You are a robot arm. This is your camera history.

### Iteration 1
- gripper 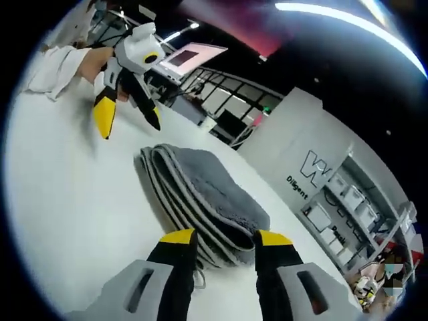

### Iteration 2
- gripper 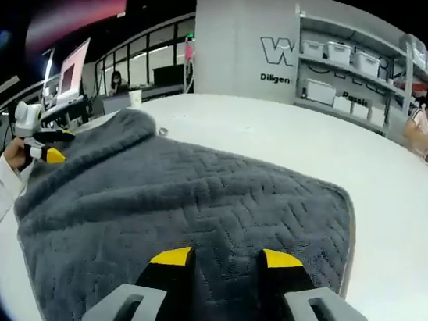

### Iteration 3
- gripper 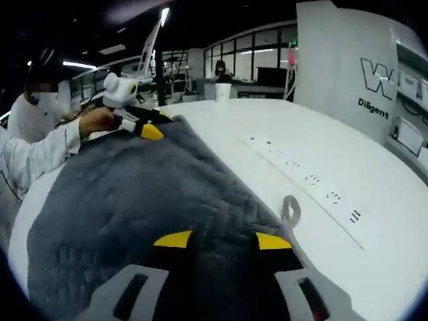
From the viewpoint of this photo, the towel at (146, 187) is one hundred sixty-nine millimetres away.
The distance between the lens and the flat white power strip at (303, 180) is one hundred eighty-three millimetres.
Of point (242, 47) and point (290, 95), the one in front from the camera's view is point (290, 95).
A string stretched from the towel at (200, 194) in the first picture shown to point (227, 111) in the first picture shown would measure four thousand sixty-seven millimetres.
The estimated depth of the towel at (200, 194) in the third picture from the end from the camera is one hundred fifty-one millimetres.
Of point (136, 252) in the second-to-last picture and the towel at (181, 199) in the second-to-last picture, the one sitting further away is the towel at (181, 199) in the second-to-last picture.
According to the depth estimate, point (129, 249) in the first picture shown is eighty-three millimetres from the camera.
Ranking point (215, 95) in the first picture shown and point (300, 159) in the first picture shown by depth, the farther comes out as point (215, 95) in the first picture shown.
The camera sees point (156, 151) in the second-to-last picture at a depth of two hundred seventy millimetres.
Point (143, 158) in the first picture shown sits one hundred seventy millimetres from the camera.
